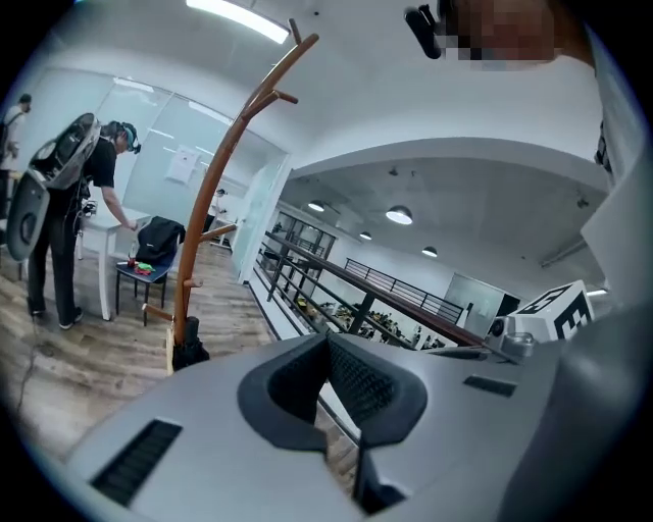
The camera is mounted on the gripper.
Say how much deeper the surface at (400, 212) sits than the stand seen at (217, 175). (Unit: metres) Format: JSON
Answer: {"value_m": 2.56}
